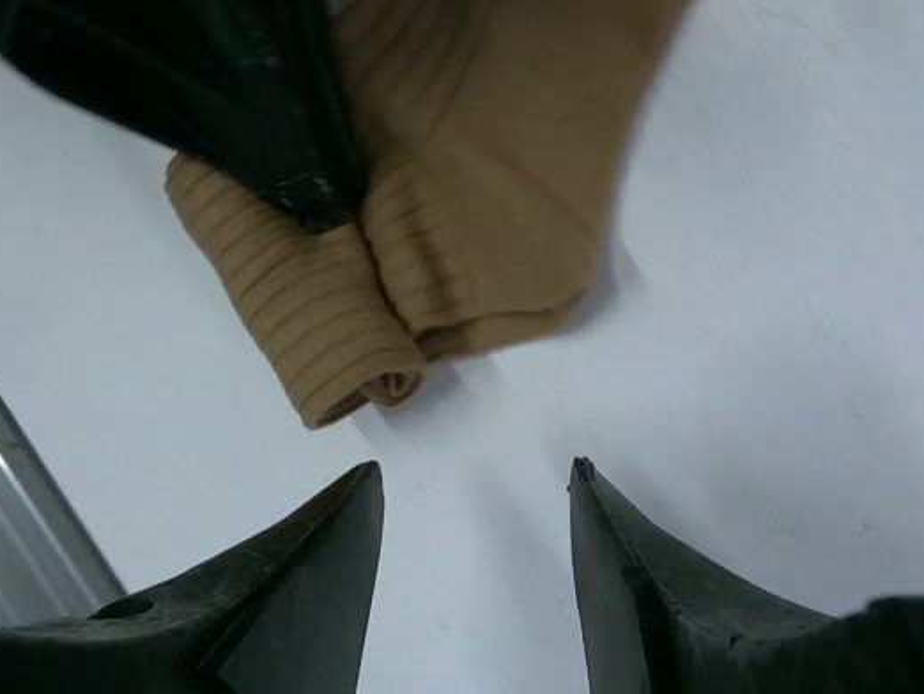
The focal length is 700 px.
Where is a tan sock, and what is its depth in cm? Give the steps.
Location: (496, 85)
Edge pixels: (228, 294), (677, 20)
Size in pixels = sqrt((677 - 228)^2 + (294 - 20)^2) = 526 px
True size: about 13.1 cm
Depth = focal length * true size / size in pixels = 700 * 13.1 / 526 = 17.4 cm
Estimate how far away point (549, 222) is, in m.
0.176
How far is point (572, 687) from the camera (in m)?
0.219
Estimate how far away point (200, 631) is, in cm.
6.6
